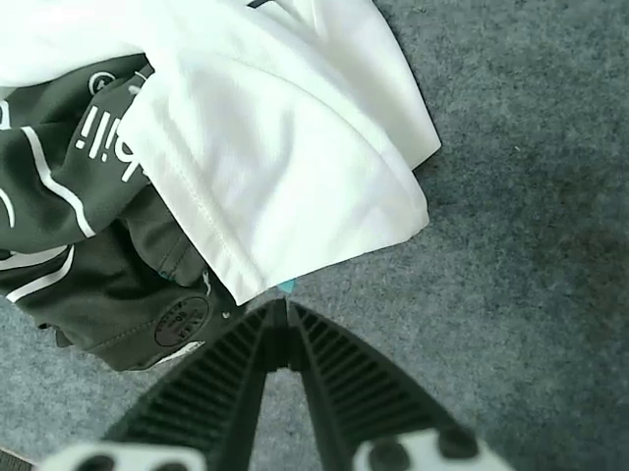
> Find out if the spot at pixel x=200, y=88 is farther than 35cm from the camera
No
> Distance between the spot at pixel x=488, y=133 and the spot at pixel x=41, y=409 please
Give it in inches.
That's roughly 12.5in.
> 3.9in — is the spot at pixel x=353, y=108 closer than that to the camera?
No
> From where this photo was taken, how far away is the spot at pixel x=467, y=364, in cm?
The spot at pixel x=467, y=364 sits about 25.0cm away.
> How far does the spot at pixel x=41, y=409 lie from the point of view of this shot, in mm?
It's 279mm away.
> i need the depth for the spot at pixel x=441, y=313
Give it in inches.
Close to 9.9in.
